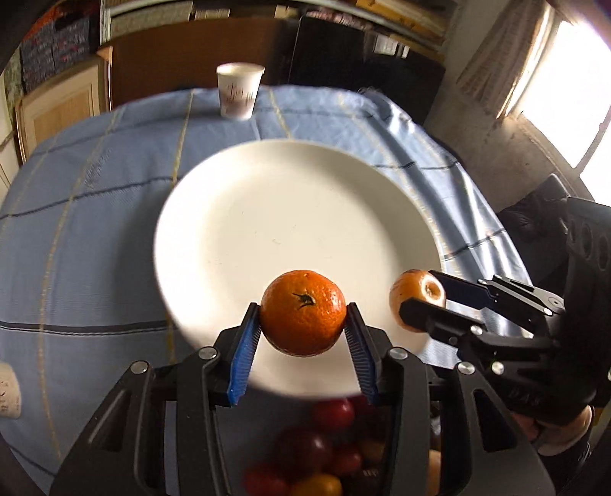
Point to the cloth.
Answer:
(95, 229)

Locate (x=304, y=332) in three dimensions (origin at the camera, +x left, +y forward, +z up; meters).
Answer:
(-0.001, 0.096, -0.034)

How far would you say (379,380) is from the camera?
6.7 centimetres

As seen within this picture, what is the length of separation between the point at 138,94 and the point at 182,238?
1108 millimetres

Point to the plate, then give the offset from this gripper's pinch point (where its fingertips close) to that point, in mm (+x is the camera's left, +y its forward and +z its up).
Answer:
[229,213], offset (68, 81, 70)

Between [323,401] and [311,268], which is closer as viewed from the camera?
[323,401]

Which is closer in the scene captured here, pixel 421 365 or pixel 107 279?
pixel 421 365

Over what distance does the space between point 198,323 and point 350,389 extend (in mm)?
104

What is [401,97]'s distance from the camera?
107.6 cm

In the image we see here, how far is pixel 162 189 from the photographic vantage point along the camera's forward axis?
0.717 ft

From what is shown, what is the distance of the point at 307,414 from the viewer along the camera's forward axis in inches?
5.59

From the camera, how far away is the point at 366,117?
1.384 feet

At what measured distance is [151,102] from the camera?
31.1 centimetres

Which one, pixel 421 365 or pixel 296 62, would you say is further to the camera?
pixel 296 62

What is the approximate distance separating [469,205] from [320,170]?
0.27 meters

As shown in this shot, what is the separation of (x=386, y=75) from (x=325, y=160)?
117.6 cm

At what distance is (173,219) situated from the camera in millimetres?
167

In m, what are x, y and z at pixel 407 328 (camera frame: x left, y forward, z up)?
(-0.069, 0.137, -0.050)

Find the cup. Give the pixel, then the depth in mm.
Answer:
(240, 91), 276 mm

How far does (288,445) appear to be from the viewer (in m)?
0.10
